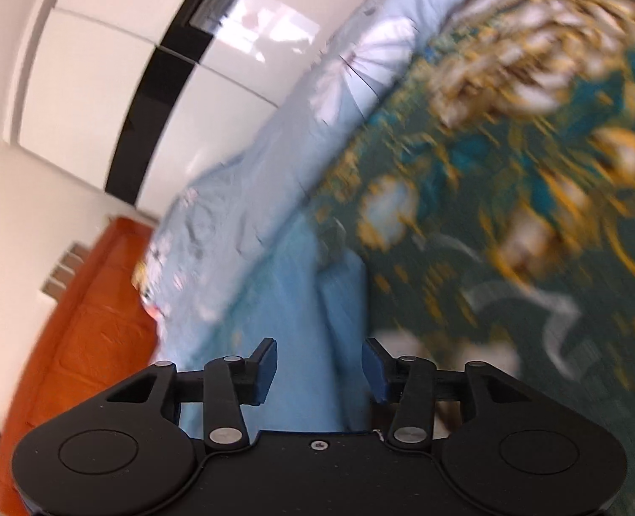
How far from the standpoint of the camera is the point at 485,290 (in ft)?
0.453

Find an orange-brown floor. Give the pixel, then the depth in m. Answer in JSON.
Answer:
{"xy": [83, 324], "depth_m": 1.077}

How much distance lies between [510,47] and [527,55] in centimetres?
3.1

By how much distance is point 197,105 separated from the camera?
4.980 feet

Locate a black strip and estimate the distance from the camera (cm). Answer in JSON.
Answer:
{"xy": [146, 91], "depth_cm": 142.4}

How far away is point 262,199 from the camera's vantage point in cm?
52.1

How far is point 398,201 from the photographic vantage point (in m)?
0.245

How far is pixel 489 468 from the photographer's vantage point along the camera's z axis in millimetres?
40

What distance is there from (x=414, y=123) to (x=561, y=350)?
0.821 feet

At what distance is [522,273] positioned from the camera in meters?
0.122

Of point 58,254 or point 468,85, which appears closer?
point 468,85

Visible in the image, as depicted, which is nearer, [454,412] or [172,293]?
[454,412]

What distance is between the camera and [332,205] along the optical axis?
371mm

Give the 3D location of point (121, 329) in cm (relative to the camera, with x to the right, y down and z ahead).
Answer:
(-86.3, 30.8, 117.1)

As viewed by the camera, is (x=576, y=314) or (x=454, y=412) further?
(x=454, y=412)

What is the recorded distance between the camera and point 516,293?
0.397ft

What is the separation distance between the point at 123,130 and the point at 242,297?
168.2 centimetres

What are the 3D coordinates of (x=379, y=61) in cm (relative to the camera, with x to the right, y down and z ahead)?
(7.4, -23.9, 32.3)

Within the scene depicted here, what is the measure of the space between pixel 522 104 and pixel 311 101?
35.6 cm
